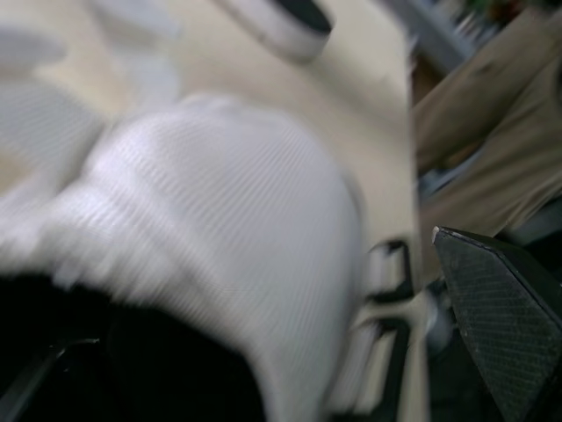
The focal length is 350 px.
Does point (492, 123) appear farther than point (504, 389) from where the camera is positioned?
Yes

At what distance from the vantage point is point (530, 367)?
0.063 metres

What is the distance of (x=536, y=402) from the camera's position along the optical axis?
0.061 meters

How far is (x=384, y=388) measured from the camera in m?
0.087

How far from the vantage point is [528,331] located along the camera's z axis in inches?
2.51

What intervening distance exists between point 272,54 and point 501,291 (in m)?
0.239

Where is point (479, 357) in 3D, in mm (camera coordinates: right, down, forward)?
(45, 34, 78)

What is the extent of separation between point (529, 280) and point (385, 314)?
0.055 m

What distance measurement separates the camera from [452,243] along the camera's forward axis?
3.65 inches

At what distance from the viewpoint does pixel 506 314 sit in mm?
69

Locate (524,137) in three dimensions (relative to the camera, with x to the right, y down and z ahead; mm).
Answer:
(588, -178, 833)

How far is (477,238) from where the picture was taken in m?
0.084

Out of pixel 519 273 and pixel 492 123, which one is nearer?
pixel 519 273

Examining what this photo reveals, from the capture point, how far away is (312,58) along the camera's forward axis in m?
0.279

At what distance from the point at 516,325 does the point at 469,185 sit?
92.2cm

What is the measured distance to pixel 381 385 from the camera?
88 millimetres

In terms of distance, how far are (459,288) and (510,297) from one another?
21mm

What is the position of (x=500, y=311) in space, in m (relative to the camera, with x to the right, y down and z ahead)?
(0.045, 0.021, 0.071)

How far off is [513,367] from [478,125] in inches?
38.40
